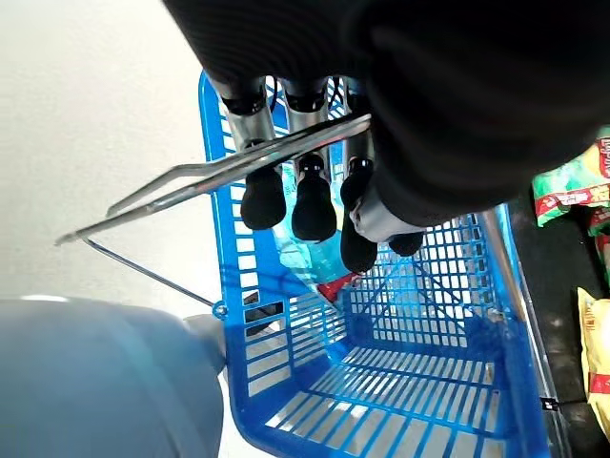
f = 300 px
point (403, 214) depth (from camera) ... 8 cm
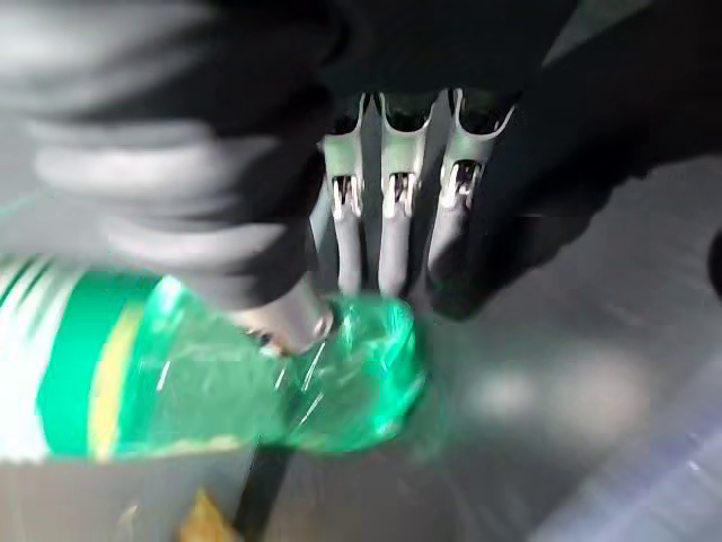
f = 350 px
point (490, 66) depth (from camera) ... 7 cm
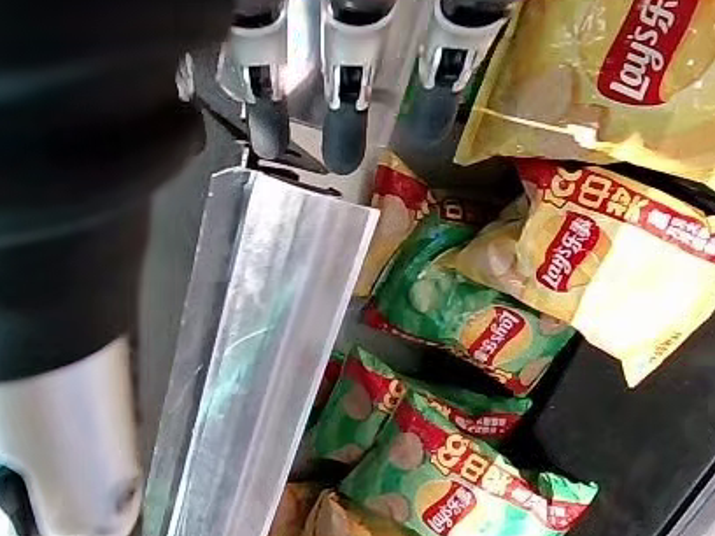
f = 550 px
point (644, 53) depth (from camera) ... 38 cm
